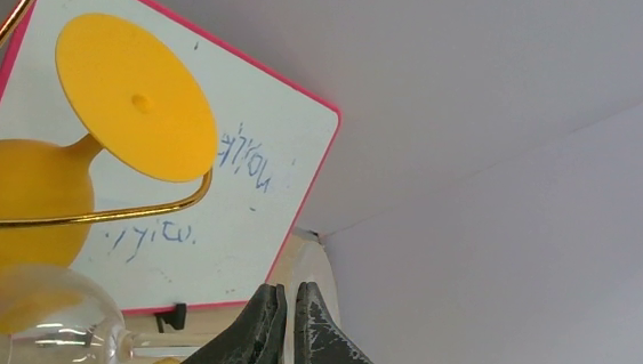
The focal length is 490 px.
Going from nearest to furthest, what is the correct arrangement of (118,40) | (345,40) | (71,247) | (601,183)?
(118,40)
(71,247)
(345,40)
(601,183)

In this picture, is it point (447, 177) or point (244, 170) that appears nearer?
point (244, 170)

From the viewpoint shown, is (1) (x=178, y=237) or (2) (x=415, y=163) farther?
(2) (x=415, y=163)

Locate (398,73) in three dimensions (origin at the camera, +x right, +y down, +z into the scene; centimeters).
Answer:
(9.8, -13.8, 64.1)

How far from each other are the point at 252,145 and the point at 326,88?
0.139 m

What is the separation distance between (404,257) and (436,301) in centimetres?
10.9

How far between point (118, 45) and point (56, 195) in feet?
0.245

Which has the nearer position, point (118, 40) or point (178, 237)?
point (118, 40)

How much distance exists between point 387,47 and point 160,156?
1.493 feet

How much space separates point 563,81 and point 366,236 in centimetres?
47.1

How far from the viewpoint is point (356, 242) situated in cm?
102.6

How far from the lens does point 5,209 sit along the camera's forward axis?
0.685 ft

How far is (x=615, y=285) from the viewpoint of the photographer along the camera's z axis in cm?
75.7

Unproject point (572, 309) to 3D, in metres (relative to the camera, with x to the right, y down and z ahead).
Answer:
(0.404, 0.206, 0.776)

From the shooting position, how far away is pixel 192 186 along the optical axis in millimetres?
515

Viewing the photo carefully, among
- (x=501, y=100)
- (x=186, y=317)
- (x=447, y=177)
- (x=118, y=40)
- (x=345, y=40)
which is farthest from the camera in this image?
(x=447, y=177)

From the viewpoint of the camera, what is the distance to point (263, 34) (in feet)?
1.780

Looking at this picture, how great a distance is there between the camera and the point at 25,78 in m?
0.345

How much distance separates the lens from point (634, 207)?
0.782 meters

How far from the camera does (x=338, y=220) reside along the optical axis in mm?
1008

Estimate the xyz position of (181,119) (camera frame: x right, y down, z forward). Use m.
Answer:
(-0.060, -0.027, 0.212)

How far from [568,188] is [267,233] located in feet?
1.750

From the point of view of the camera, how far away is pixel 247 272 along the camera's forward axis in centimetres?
65.7
